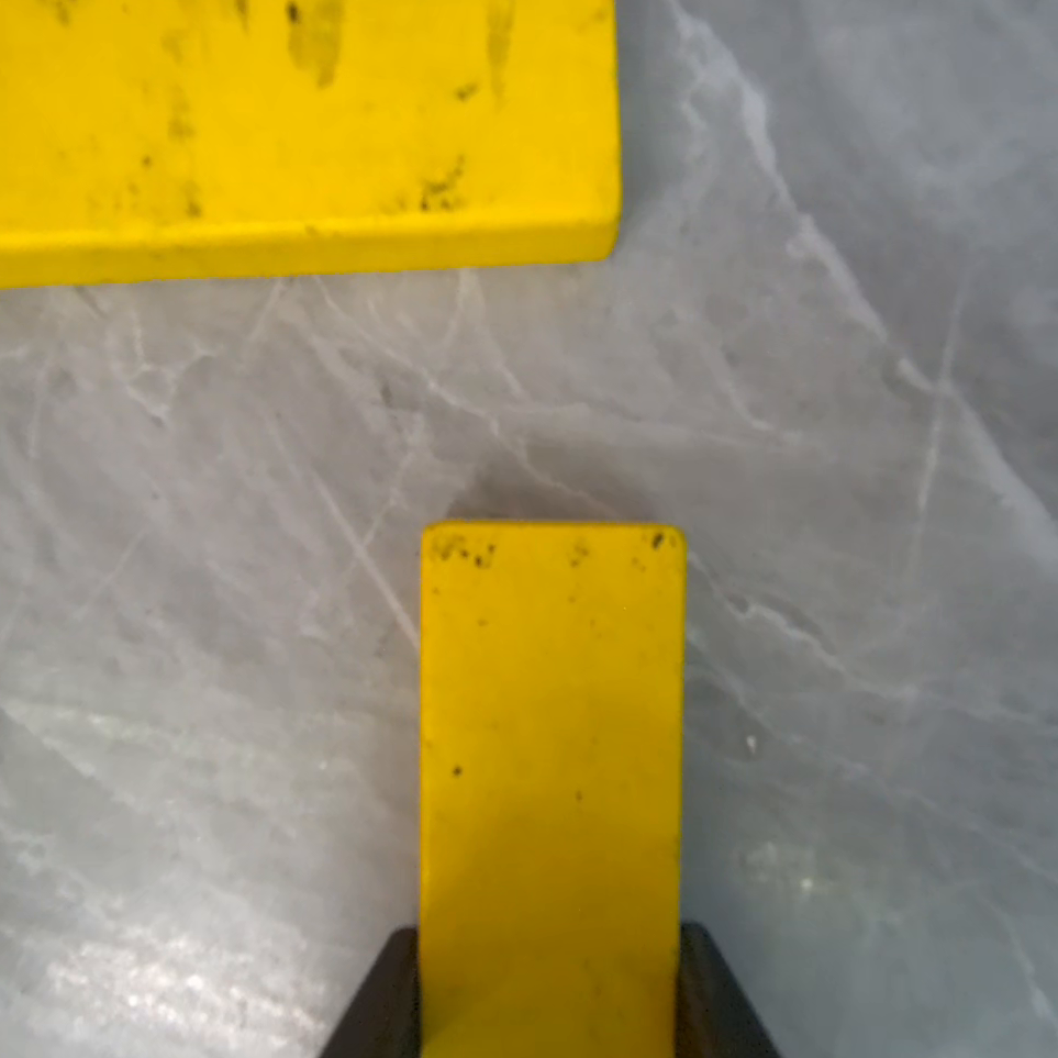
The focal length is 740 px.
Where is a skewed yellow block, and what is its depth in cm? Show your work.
Pixel: (552, 603)
Opposite edges: (421, 870), (677, 873)
Apparent size = √((677 - 421)² + (873 - 870)²) = 256 px
Real size ≈ 2.9 cm
Distance = focal length · real size / apparent size = 740 · 2.9 / 256 = 8.4 cm
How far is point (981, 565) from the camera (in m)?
0.098
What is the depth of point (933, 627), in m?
0.098
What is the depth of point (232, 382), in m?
0.096
